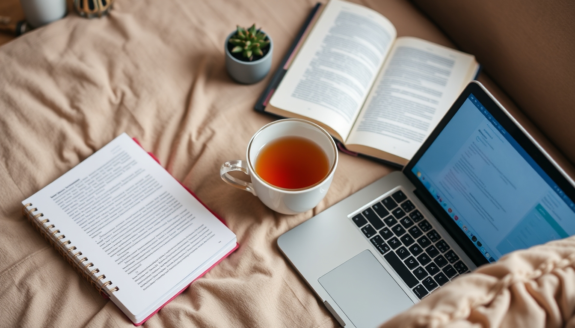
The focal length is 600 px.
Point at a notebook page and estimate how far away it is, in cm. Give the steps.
Pixel: (133, 221)
Opposite edges: (63, 174), (197, 267)
Span in the image = sqrt((197 - 63)^2 + (267 - 174)^2) = 163 px
Real span ≈ 19.8 cm
Depth = focal length * real span / span in the image = 600 * 19.8 / 163 = 72.9 cm
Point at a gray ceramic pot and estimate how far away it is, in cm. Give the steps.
Pixel: (247, 66)
Opposite edges: (225, 63), (271, 66)
Span in the image = sqrt((271 - 225)^2 + (66 - 63)^2) = 46 px
Real span ≈ 6.3 cm
Depth = focal length * real span / span in the image = 600 * 6.3 / 46 = 82.2 cm
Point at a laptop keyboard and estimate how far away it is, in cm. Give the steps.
Pixel: (410, 244)
Opposite edges: (372, 205), (446, 282)
Span in the image = sqrt((446 - 372)^2 + (282 - 205)^2) = 107 px
Real span ≈ 13.2 cm
Depth = focal length * real span / span in the image = 600 * 13.2 / 107 = 74.0 cm
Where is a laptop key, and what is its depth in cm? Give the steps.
Pixel: (401, 269)
Opposite edges: (387, 253), (414, 286)
Span in the image = sqrt((414 - 387)^2 + (286 - 253)^2) = 43 px
Real span ≈ 5.1 cm
Depth = focal length * real span / span in the image = 600 * 5.1 / 43 = 71.2 cm
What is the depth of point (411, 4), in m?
0.97
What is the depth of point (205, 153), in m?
0.79
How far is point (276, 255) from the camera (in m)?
0.73
